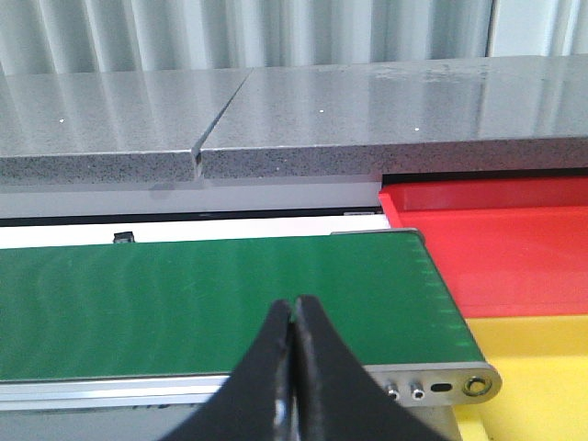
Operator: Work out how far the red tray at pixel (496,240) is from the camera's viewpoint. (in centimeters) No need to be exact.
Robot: about 50 centimetres
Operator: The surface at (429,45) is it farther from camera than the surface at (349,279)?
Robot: yes
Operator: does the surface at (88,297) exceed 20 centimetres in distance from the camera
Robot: yes
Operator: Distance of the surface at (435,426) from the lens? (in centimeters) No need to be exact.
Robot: about 26 centimetres
